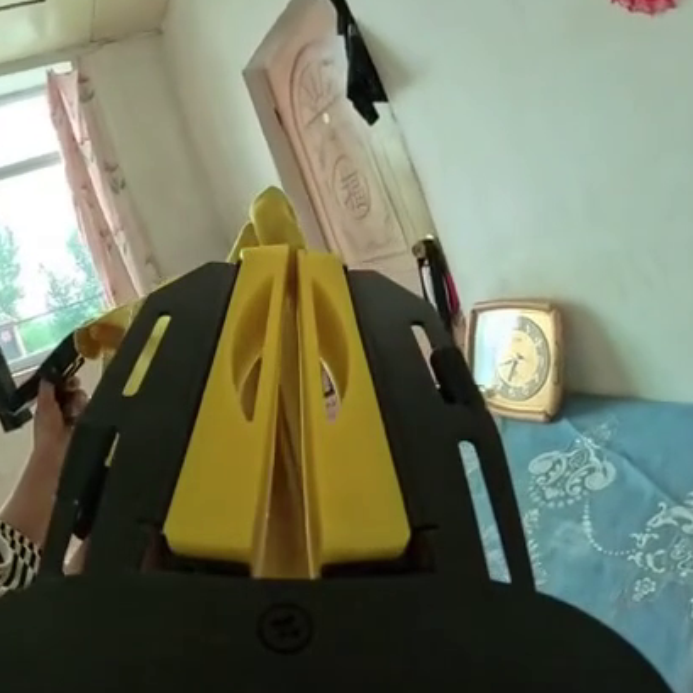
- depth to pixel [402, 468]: 0.07 meters
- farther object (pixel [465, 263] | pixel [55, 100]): pixel [55, 100]
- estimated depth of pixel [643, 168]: 1.13 meters
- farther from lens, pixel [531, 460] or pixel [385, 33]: pixel [385, 33]
